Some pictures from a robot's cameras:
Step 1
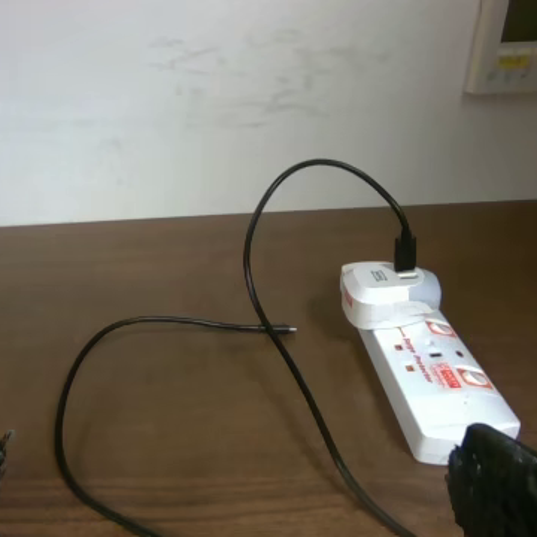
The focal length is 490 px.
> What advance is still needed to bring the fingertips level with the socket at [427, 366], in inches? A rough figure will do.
8 inches
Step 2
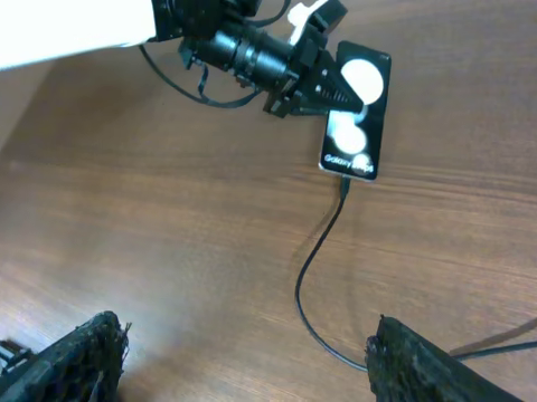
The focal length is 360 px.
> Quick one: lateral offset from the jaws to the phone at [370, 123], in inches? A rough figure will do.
5 inches to the right
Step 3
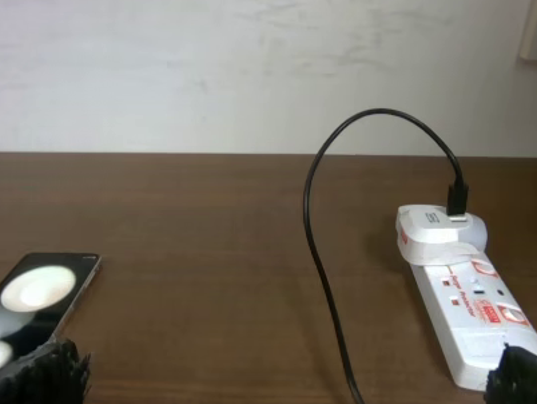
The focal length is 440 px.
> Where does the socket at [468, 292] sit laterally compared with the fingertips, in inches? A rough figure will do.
5 inches to the right
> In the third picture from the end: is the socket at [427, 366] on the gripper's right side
yes
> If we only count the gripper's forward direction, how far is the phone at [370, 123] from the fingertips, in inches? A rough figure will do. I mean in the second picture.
14 inches
